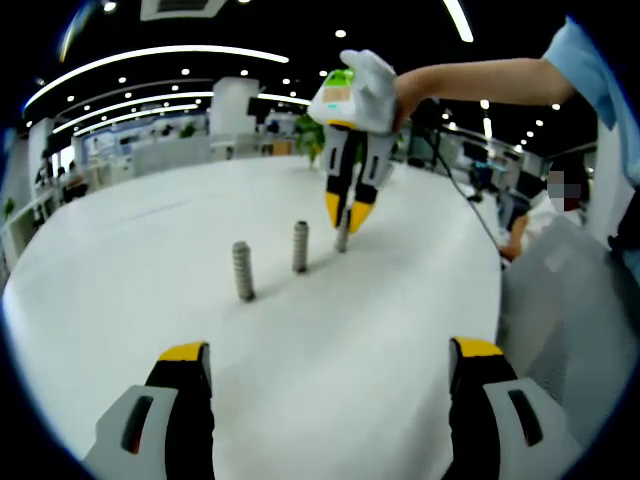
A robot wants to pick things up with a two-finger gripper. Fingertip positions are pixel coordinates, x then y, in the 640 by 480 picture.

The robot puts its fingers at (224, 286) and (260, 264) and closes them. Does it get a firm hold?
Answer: Yes

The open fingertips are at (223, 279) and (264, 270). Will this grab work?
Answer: Yes

